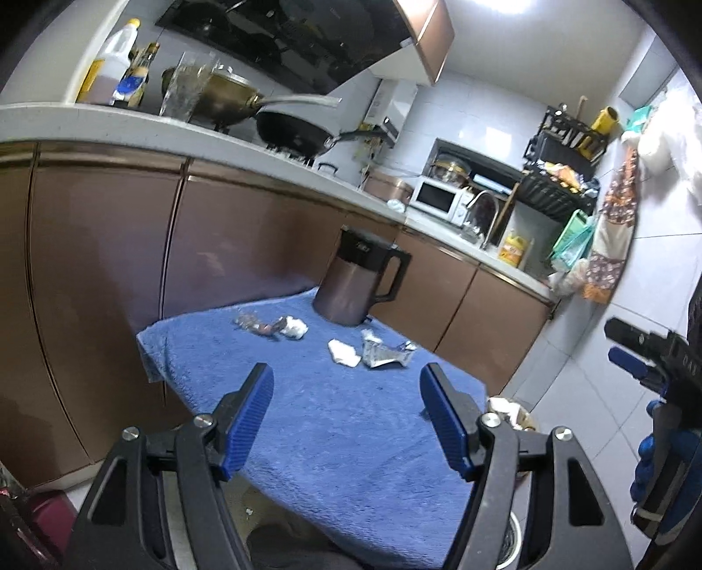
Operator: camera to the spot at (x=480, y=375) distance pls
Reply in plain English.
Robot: Depth: 1261 millimeters.
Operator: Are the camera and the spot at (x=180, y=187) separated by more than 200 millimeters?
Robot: yes
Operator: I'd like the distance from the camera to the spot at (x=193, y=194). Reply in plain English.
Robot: Around 374 millimeters.
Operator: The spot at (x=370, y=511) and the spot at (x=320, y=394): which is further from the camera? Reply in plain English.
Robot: The spot at (x=320, y=394).
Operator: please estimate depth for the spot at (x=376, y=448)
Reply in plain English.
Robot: 359 millimeters.
